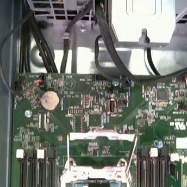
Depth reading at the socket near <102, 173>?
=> 8.8 in
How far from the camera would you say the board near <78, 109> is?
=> 9.2 in
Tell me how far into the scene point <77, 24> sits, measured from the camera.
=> 10.0 in
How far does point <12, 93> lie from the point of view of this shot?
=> 8.3 in
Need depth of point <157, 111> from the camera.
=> 9.4 in
